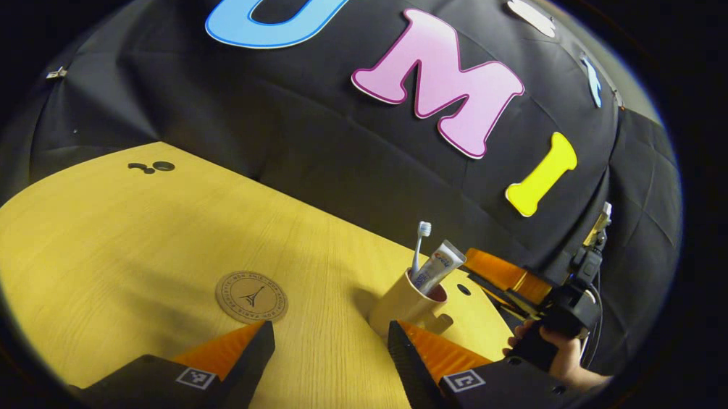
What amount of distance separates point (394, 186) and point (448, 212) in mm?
175

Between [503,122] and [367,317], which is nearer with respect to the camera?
[367,317]

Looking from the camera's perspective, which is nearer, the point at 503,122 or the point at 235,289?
the point at 235,289

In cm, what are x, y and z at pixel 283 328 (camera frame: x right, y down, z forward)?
(-8.7, 15.6, 21.3)

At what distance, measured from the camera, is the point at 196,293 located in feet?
0.605

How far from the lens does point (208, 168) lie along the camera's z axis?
1.551 feet

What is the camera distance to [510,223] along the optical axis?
2.063 ft

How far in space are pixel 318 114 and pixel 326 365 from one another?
499mm

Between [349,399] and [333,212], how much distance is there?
487mm

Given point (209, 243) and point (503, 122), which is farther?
point (503, 122)

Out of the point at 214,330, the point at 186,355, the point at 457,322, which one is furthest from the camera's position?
the point at 457,322

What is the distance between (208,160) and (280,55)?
0.342m

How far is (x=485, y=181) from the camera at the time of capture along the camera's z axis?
1.832 ft

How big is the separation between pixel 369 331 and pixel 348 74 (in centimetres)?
52.6

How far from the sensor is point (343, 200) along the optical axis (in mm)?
578

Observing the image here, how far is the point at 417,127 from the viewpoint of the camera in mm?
487

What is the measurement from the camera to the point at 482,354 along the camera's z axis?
0.997 ft

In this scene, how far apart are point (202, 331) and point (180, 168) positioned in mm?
431

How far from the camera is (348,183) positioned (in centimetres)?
55.4

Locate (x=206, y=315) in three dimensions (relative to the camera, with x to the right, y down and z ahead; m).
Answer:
(-0.157, 0.125, 0.168)

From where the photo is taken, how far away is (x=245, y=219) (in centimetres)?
37.6

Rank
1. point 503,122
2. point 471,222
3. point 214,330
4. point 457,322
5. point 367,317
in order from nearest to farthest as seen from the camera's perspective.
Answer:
point 214,330 → point 367,317 → point 457,322 → point 503,122 → point 471,222

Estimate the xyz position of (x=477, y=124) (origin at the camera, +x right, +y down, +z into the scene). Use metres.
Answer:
(0.276, -0.220, 0.483)
